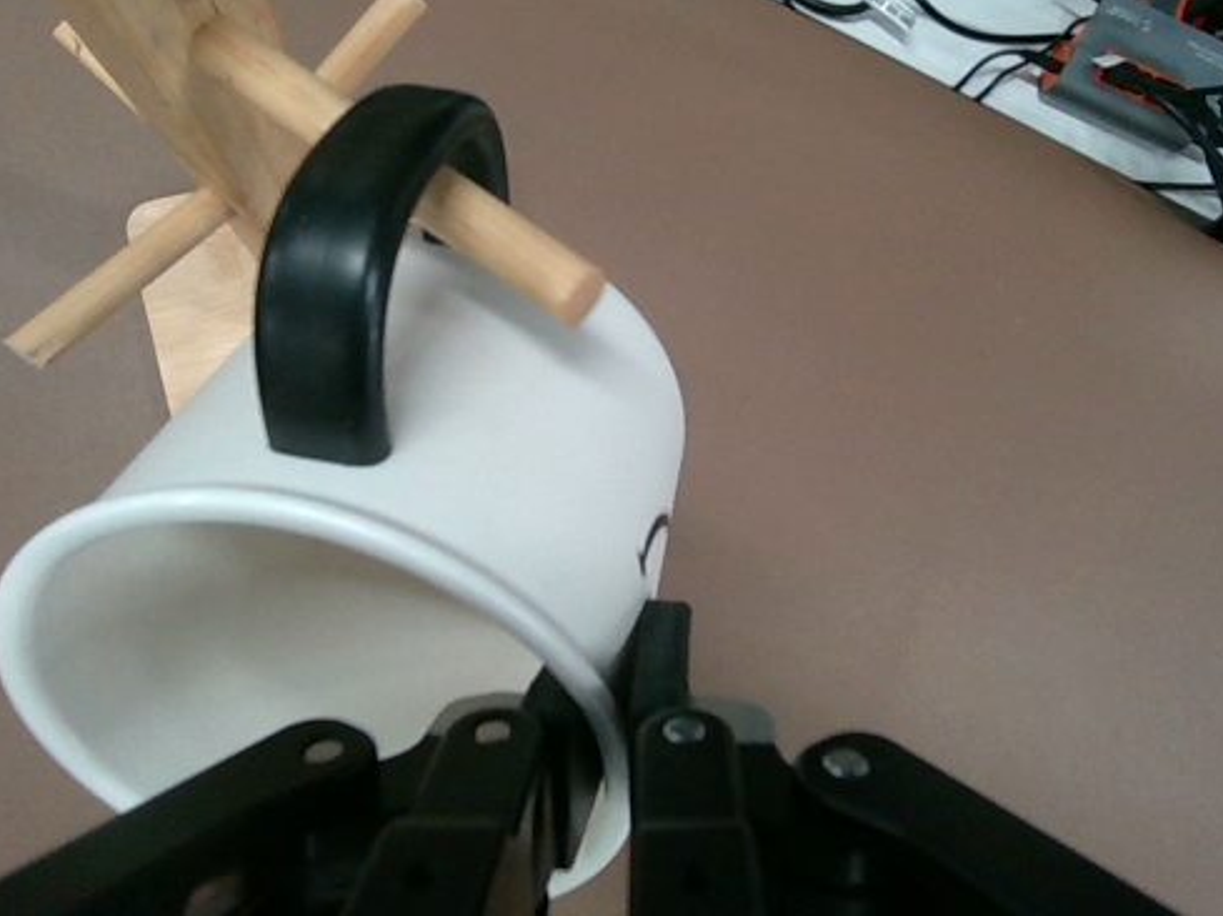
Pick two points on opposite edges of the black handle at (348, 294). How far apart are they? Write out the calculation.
Physical span ≈ 5.1 cm
Opposite edges: (277, 448), (443, 92)
Apparent span = √((443 - 277)² + (448 - 92)²) = 393 px
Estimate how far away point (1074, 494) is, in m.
0.521
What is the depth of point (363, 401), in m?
0.118
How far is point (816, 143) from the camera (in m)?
0.528
